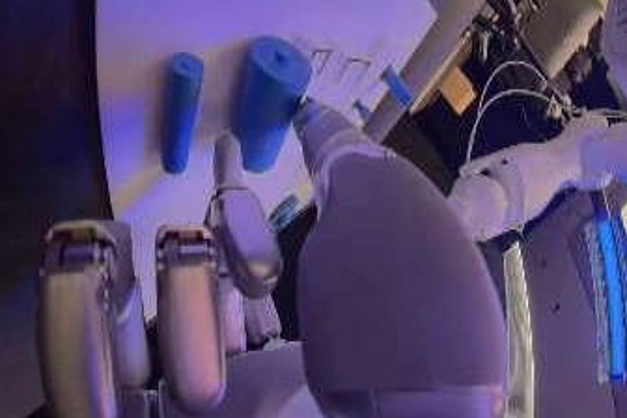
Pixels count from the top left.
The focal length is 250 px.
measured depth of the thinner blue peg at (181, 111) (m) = 0.095
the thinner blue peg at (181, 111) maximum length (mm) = 49
